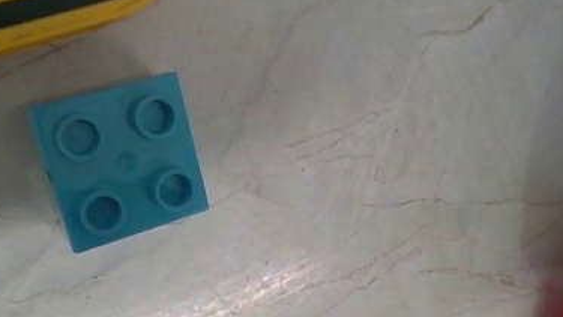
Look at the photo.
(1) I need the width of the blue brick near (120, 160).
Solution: Approx. 0.031 meters
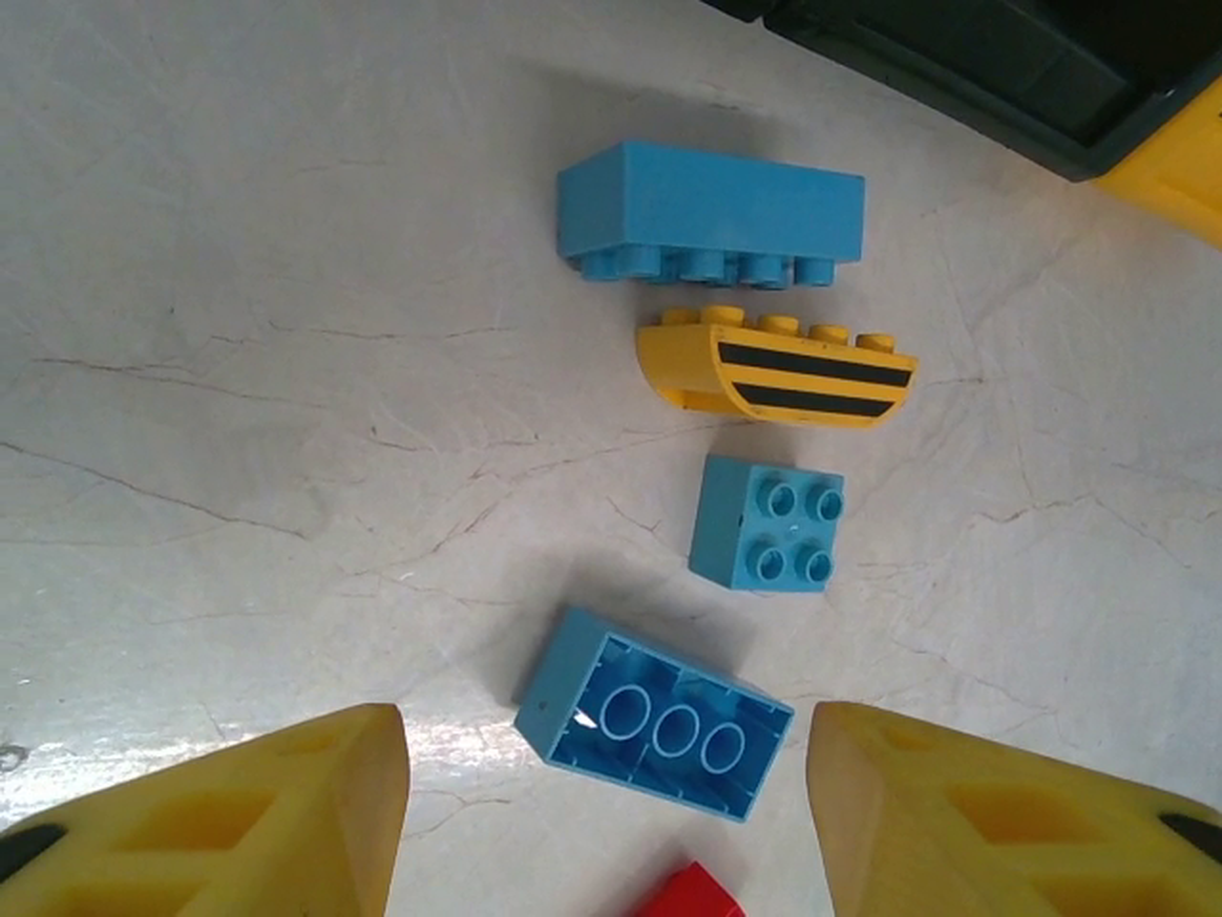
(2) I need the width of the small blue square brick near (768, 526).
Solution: Approx. 0.036 meters
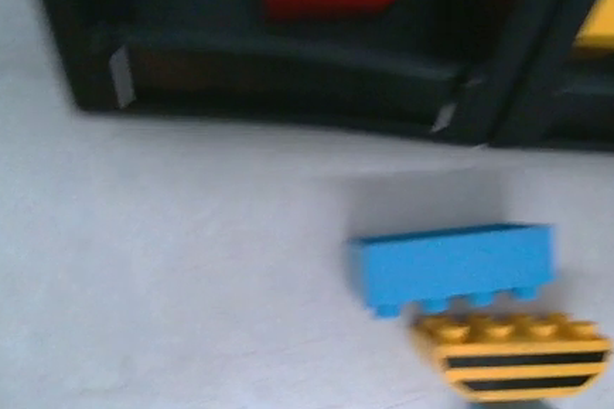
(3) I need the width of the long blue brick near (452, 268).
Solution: Approx. 0.022 meters
